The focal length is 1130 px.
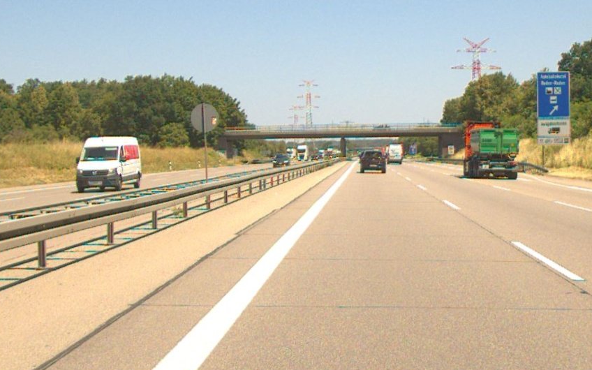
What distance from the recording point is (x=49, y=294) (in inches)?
490

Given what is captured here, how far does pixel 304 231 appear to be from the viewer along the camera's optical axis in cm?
2202

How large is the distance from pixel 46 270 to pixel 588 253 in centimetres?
825

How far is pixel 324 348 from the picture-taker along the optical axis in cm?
889

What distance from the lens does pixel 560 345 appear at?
29.5 feet

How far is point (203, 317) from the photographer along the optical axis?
34.7 ft

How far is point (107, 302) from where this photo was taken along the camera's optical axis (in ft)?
38.1

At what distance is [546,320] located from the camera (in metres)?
10.4

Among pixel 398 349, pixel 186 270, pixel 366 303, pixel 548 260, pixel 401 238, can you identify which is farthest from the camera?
pixel 401 238

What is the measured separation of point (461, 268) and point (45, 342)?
23.3 ft

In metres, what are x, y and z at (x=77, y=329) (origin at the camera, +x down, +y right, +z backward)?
(1.18, -1.86, -9.89)

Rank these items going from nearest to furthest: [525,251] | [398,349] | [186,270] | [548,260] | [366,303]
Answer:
1. [398,349]
2. [366,303]
3. [186,270]
4. [548,260]
5. [525,251]

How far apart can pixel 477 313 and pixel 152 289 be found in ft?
12.6

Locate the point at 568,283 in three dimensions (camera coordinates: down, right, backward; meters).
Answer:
(1.13, 3.28, -13.42)

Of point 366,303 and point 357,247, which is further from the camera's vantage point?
point 357,247

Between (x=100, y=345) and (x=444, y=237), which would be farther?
(x=444, y=237)

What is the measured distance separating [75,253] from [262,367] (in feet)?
33.4

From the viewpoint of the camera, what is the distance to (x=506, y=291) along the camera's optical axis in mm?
12529

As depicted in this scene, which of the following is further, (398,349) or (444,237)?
(444,237)

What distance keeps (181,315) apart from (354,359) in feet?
8.88

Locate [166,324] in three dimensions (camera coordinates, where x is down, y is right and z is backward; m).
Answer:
(1.19, -1.15, -10.29)

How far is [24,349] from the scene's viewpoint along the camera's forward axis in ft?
29.2

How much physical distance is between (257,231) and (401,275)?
808 centimetres
